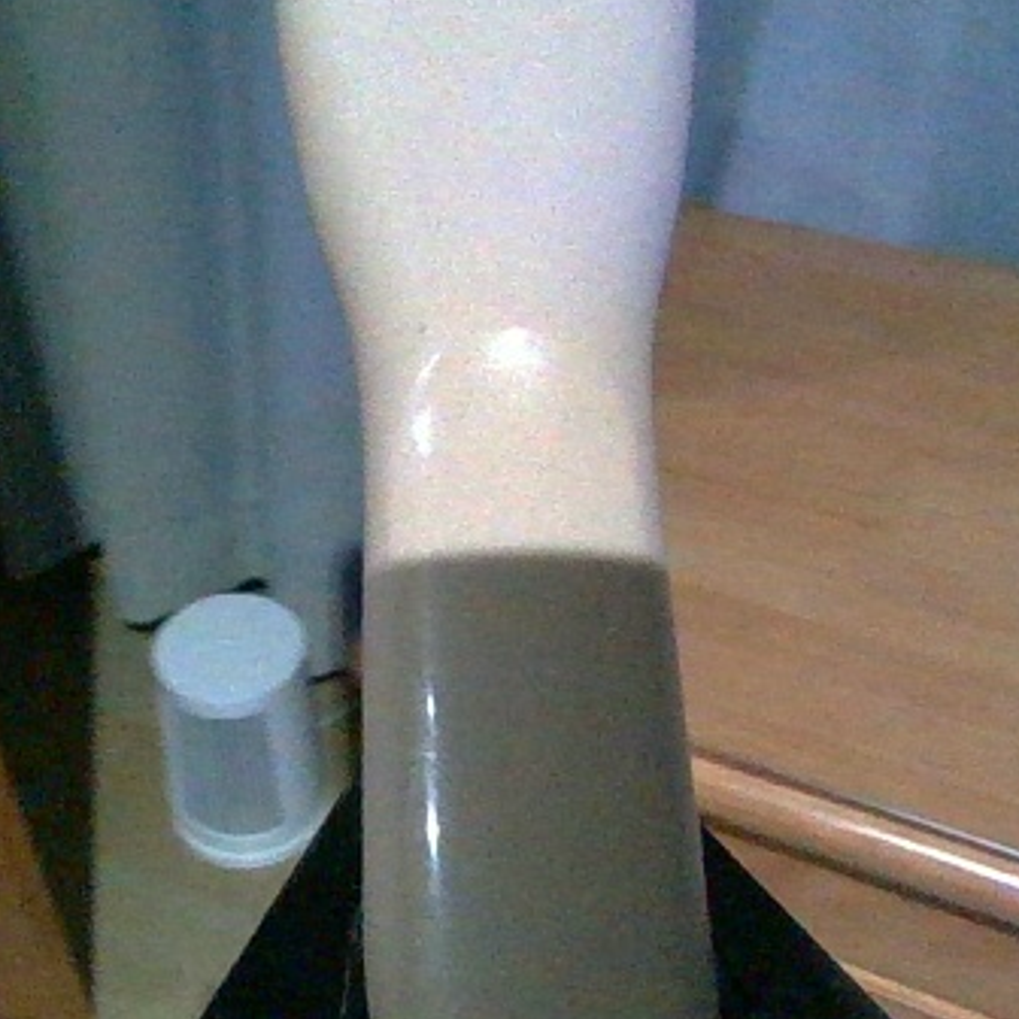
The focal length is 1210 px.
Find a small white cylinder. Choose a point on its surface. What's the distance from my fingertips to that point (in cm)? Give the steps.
Where the fingertips would meet: at (499, 832), depth: about 10.0 cm
Small white cylinder: at (244, 723), depth: about 62.9 cm
Forward = object depth - fingertip depth = 62.9 - 10.0 = 52.9 cm
Right of the fingertips: about -9.1 cm
Down from the fingertips: about 6.2 cm
Distance = sqrt(forward^2 + right^2 + down^2) = sqrt(52.9^2 + (-9.1)^2 + 6.2^2) = 54.0 cm
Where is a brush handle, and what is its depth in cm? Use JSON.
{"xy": [495, 426], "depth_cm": 8.7}
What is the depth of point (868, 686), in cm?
41.9
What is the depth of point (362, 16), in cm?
9.6
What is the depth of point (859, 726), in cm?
40.7
